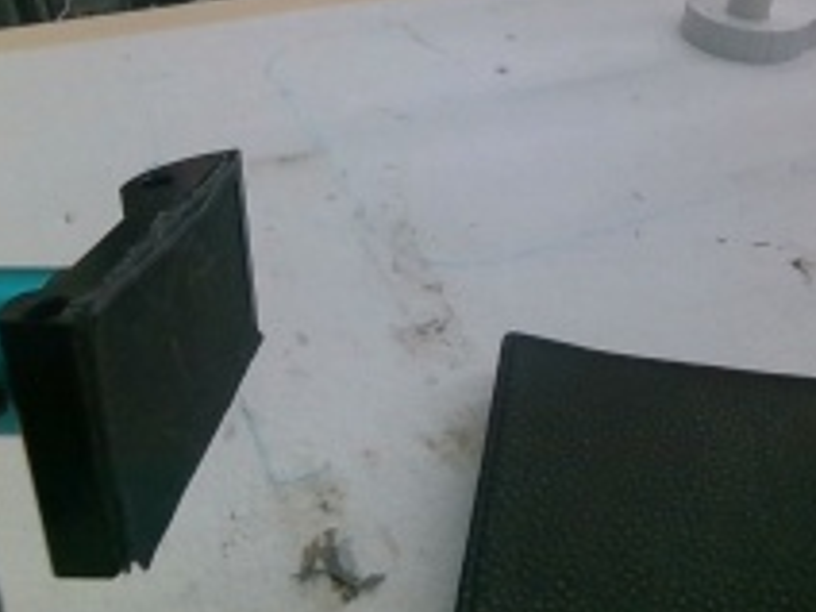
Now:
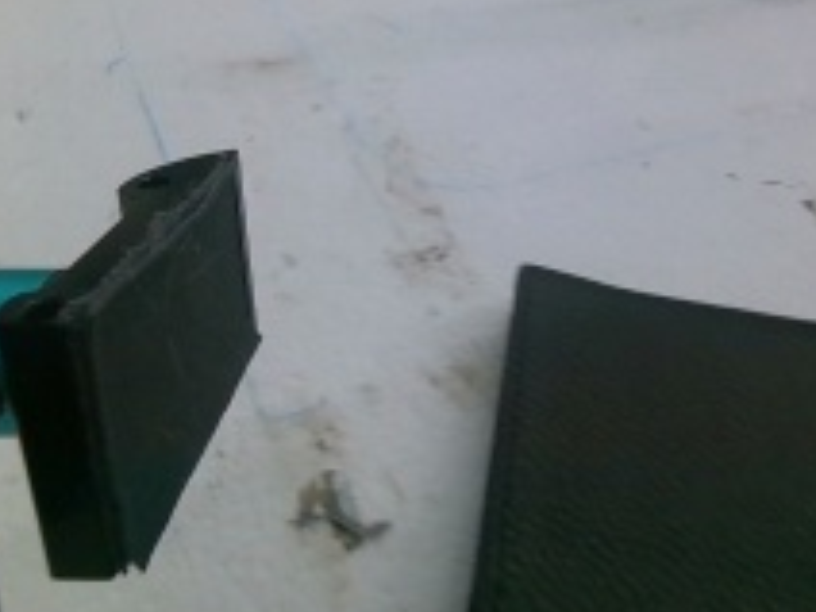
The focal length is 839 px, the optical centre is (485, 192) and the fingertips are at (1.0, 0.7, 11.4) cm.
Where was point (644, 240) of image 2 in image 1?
[634, 305]
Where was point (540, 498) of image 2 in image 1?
[513, 546]
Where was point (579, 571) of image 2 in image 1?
out of view
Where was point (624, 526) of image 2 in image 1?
[591, 570]
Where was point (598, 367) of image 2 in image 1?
[575, 425]
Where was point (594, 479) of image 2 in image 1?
[565, 527]
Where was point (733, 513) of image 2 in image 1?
[697, 556]
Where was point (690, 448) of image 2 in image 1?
[660, 497]
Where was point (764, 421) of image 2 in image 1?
[734, 470]
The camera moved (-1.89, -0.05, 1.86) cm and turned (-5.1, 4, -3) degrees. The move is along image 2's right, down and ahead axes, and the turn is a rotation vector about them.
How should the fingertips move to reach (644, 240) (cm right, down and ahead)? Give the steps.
Match in image 1: (634, 305)
Lens distortion: small
Without the rotation = (634, 305) rotated by (5.1, -4, 3) degrees = (569, 235)
Disparity in x = 569 - 644 = -75 px
Pixels from centre = 569 - 485 = 84 px
Depth = (focal length × move right - pixels from centre × move ahead) / disparity = (839 × (-1.89) - 84 × 1.86) / (-75) = (-1585.71 - 156.24) / (-75) = -1741.95 / (-75) = 23.2 cm
Right of the camera = (x - centre x) × depth / focal length = (644 - 485) × 23.2 / 839 = 4.4 cm
Down from the camera = (y - centre y) × depth / focal length = (240 - 192) × 23.2 / 839 = 1.3 cm
Offset = (right, down, depth) - fingertips = (4.4, 1.3, 23.2) - (1.0, 0.7, 11.4) = (3.4, 0.6, 11.8) cm
If I closed now, would that point be between the fingertips? no
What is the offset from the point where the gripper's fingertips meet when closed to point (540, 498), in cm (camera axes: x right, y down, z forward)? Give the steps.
Match in image 1: (513, 546)
Lens distortion: small
Without the rotation = (513, 546) rotated by (5.1, -4, 3) degrees = (438, 461)
Disparity in x = 438 - 540 = -102 px
Pixels from centre = 438 - 485 = -47 px
Depth = (focal length × move right - pixels from centre × move ahead) / disparity = (839 × (-1.89) - (-47) × 1.86) / (-102) = (-1585.71 - (-87.42)) / (-102) = -1498.29 / (-102) = 14.7 cm
Right of the camera = (x - centre x) × depth / focal length = (540 - 485) × 14.7 / 839 = 1.0 cm
Down from the camera = (y - centre y) × depth / focal length = (498 - 192) × 14.7 / 839 = 5.4 cm
Offset = (right, down, depth) - fingertips = (1.0, 5.4, 14.7) - (1.0, 0.7, 11.4) = (0.0, 4.7, 3.3) cm
If I closed now, would that point be between the fingertips? no
